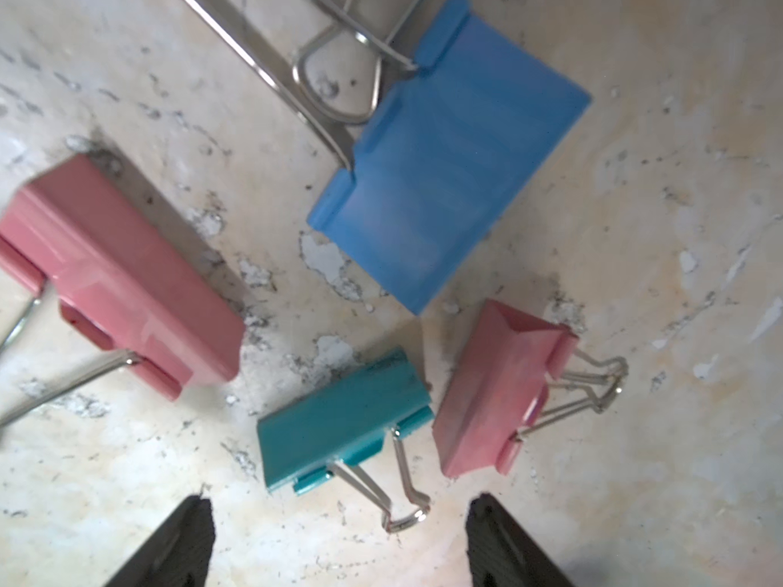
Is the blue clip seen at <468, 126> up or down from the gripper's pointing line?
The gripper should go up.
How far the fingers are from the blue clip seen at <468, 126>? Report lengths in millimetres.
My estimate: 88mm.
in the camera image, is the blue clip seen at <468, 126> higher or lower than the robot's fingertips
In the camera image, the blue clip seen at <468, 126> appears higher than the robot's fingertips.
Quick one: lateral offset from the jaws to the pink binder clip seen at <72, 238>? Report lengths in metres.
0.049m to the left.
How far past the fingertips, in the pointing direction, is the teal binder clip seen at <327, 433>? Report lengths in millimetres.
17mm.
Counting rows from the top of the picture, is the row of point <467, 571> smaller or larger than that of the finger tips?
The row number is larger for point <467, 571>.
